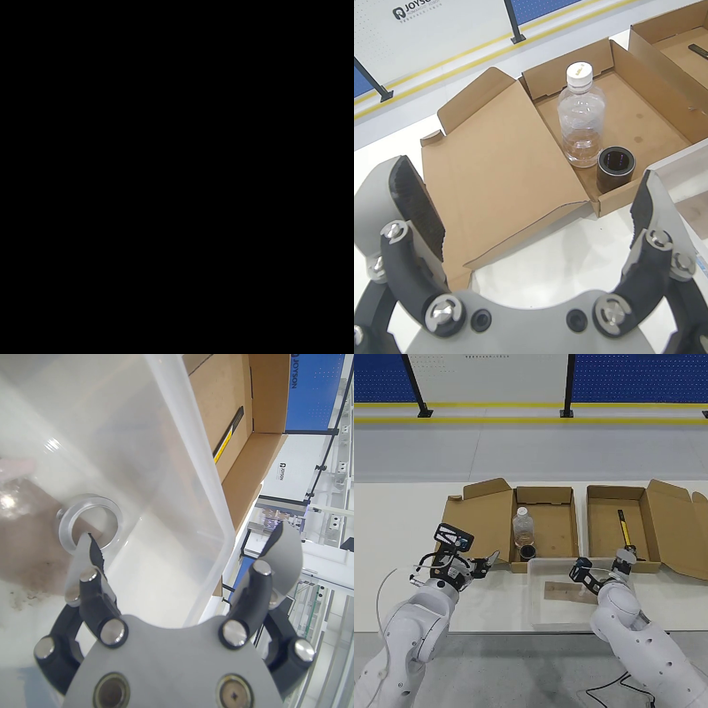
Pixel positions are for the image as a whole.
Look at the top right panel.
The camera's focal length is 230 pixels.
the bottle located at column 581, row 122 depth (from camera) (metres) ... 0.31
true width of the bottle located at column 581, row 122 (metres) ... 0.06
